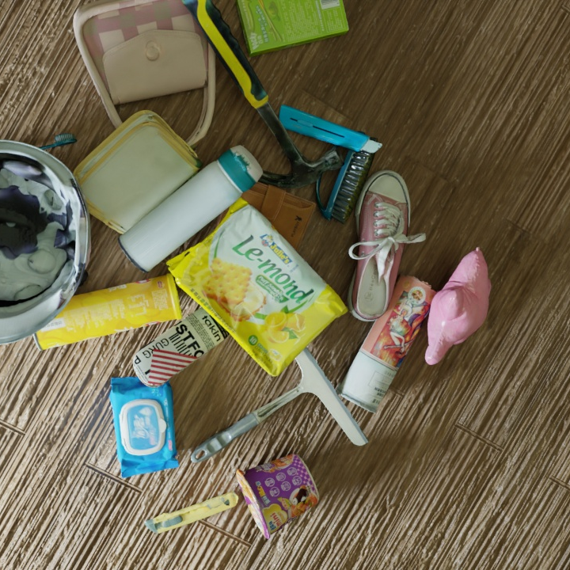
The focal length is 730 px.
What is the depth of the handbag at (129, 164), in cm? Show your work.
Edges: (88, 210), (178, 134)
True size across the view ~ 17.1 cm
Size in the image = sqrt((178 - 88)**2 + (210 - 134)**2) = 118 px
Distance from the camera = focal length * true size / size in the image = 730 * 17.1 / 118 = 105.8 cm
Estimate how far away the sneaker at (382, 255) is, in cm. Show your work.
Edges: (400, 174), (370, 322)
True size across the view ~ 22.7 cm
Size in the image = sqrt((400 - 370)**2 + (322 - 174)**2) = 151 px
Distance from the camera = focal length * true size / size in the image = 730 * 22.7 / 151 = 109.7 cm
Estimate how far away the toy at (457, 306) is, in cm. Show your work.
Edges: (478, 247), (428, 364)
True size across the view ~ 19.4 cm
Size in the image = sqrt((478 - 428)**2 + (364 - 247)**2) = 127 px
Distance from the camera = focal length * true size / size in the image = 730 * 19.4 / 127 = 111.5 cm
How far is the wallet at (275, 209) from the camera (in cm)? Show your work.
Edges: (242, 194), (299, 246)
True size across the view ~ 11.7 cm
Size in the image = sqrt((299 - 242)**2 + (246 - 194)**2) = 77 px
Distance from the camera = focal length * true size / size in the image = 730 * 11.7 / 77 = 110.9 cm
